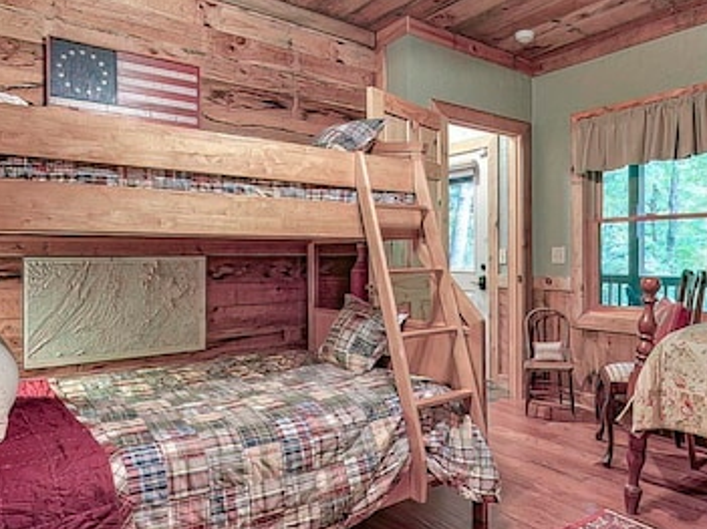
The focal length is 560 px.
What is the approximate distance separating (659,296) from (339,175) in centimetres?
250

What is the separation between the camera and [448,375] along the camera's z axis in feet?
7.78

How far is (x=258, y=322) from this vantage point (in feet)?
11.1

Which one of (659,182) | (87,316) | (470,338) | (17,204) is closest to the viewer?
(17,204)

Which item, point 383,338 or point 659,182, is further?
point 659,182

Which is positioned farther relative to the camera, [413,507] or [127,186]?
[413,507]

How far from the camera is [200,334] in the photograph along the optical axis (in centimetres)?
319

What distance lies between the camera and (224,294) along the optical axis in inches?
129

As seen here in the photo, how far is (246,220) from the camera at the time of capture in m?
2.04

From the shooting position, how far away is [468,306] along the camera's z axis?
2385 millimetres

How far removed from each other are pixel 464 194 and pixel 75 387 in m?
3.51

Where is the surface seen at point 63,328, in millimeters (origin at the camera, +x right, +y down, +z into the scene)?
(-1334, 303, 2890)

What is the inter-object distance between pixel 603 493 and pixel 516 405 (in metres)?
1.52

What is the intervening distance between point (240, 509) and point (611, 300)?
9.91 ft

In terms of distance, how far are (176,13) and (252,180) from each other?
5.48 ft

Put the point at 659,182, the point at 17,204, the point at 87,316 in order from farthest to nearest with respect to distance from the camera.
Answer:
1. the point at 659,182
2. the point at 87,316
3. the point at 17,204

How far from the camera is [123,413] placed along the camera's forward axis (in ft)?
6.87

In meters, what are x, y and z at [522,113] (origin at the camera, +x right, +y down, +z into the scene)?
(1.33, -1.17, 4.18)

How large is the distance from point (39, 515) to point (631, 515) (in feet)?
6.85

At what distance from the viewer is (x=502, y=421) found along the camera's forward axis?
3.60 m

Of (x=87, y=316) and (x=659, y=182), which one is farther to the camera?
(x=659, y=182)

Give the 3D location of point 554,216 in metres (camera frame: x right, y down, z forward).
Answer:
(1.55, -0.37, 4.08)

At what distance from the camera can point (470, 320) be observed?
7.68 feet
